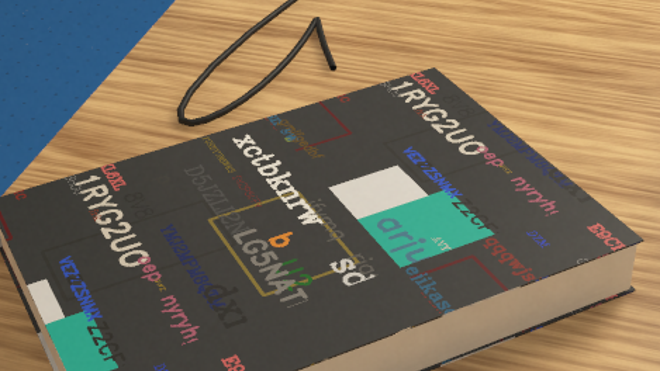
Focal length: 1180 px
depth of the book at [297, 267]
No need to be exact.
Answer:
51 cm
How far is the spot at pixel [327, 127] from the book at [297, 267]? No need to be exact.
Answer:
11 cm
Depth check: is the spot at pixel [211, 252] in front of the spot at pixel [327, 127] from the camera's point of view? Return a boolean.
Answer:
true
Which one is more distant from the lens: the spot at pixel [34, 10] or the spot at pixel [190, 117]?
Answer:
the spot at pixel [34, 10]
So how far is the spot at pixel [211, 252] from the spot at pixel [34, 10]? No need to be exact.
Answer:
191 cm
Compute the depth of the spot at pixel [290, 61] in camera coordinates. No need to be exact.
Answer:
71 cm
